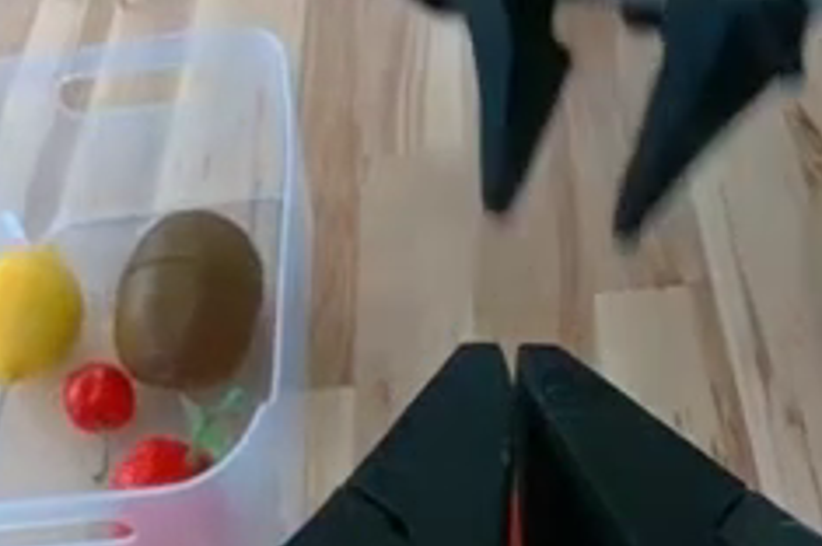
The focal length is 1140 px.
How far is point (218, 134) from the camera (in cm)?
51.5
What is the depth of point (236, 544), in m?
0.365
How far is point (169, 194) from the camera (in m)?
0.494
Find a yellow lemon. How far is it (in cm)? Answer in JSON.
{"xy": [22, 295], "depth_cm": 42.6}
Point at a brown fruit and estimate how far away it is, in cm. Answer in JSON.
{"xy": [187, 299], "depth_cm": 39.9}
